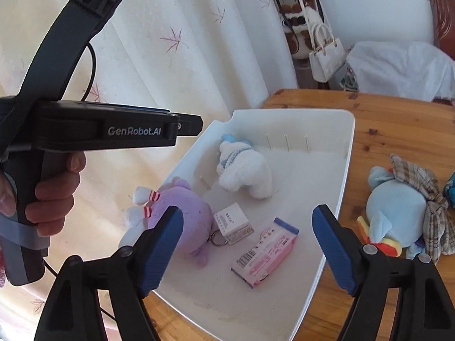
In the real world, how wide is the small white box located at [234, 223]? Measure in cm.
~4.0 centimetres
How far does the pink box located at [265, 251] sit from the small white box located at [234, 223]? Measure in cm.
~5.7 centimetres
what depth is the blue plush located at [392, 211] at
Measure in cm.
~16.3 centimetres
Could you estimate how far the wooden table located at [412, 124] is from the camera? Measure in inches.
~12.2 inches
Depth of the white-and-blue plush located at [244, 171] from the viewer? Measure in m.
~0.278 metres
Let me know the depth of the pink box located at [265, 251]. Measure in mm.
~229 millimetres
